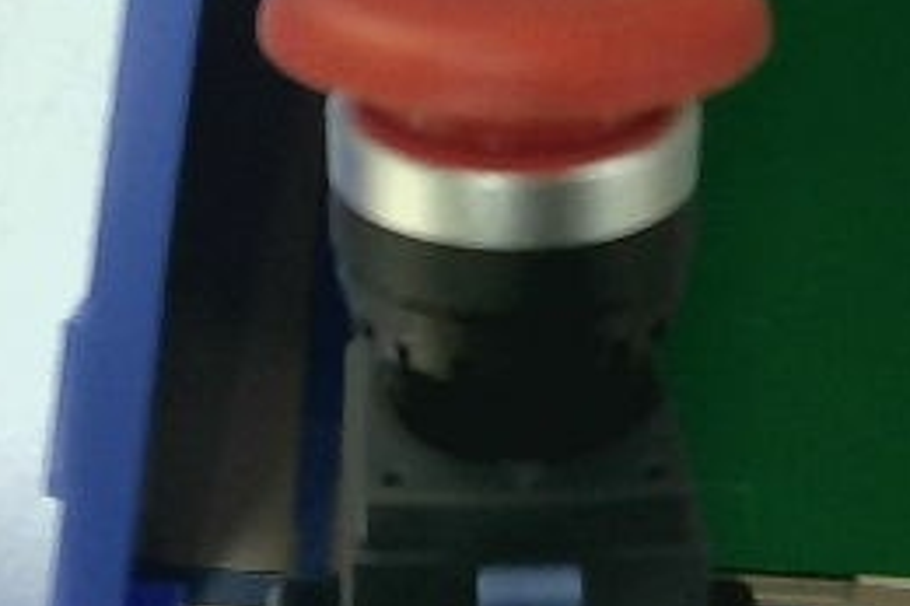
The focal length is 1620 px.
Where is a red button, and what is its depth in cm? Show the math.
Position in the image: (498, 33)
Opposite edges: (260, 36), (771, 36)
Size in pixels = 771 - 260 = 511 px
Actual size ≈ 4.2 cm
Depth = focal length × actual size / size in pixels = 1620 × 4.2 / 511 = 13.3 cm
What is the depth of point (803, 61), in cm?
32.1
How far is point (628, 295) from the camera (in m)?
0.13
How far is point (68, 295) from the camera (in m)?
0.37
